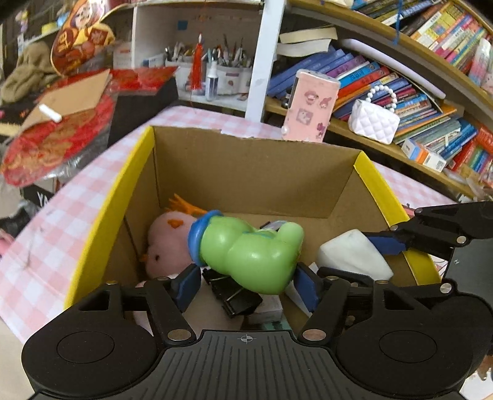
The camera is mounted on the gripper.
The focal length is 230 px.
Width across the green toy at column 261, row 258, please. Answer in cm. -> Approx. 3.7 cm
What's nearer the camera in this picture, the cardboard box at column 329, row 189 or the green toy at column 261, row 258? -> The green toy
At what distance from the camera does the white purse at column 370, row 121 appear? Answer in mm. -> Approx. 452 mm
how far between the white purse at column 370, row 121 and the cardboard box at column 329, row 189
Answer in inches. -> Approx. 12.6 in
